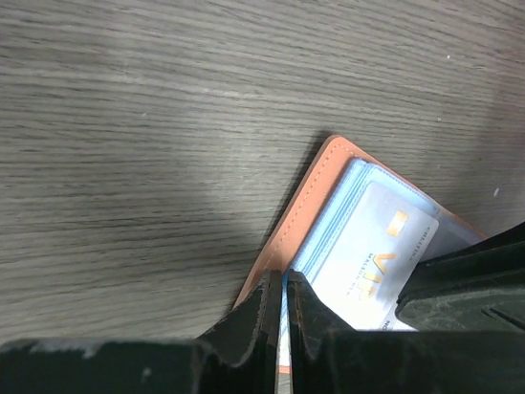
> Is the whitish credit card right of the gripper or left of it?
Right.
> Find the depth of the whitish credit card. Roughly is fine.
Maybe 7 in.
